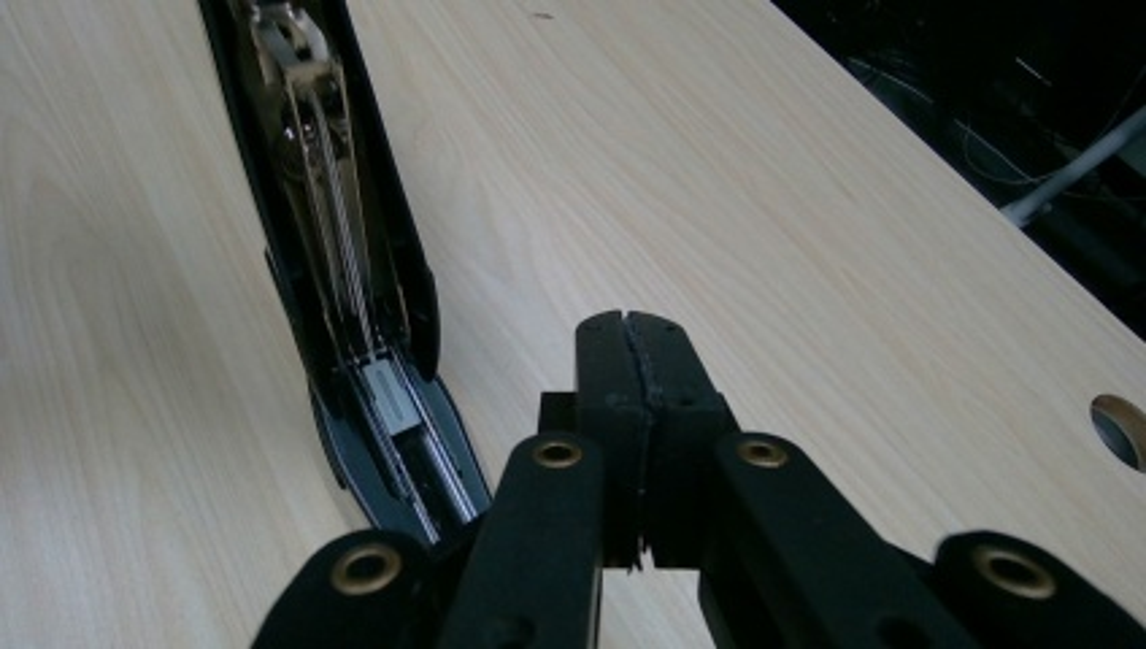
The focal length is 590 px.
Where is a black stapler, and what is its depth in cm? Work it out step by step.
Pixel: (344, 247)
Edges: (278, 284), (417, 242)
Apparent span = sqrt((417 - 278)^2 + (284 - 242)^2) = 145 px
Real span ≈ 4.7 cm
Depth = focal length * real span / apparent span = 590 * 4.7 / 145 = 19.1 cm
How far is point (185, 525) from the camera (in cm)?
21.5
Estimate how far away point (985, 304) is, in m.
0.38
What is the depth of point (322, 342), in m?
0.21
